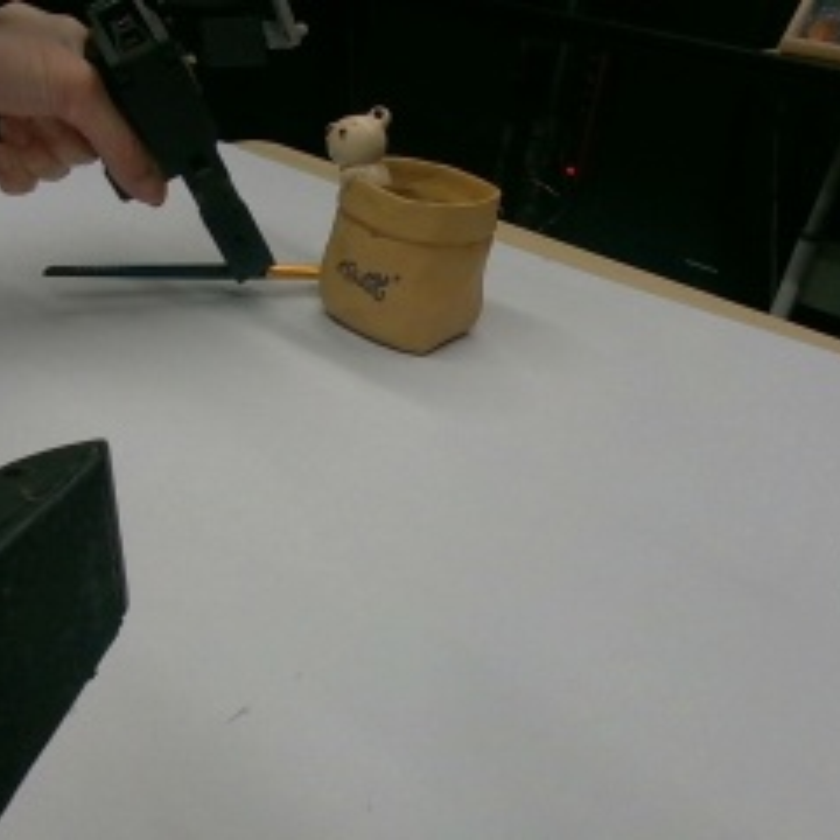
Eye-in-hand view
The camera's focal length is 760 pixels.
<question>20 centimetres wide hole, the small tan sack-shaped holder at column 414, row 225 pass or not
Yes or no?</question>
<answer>Yes.</answer>
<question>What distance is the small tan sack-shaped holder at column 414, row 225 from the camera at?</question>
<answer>345 millimetres.</answer>
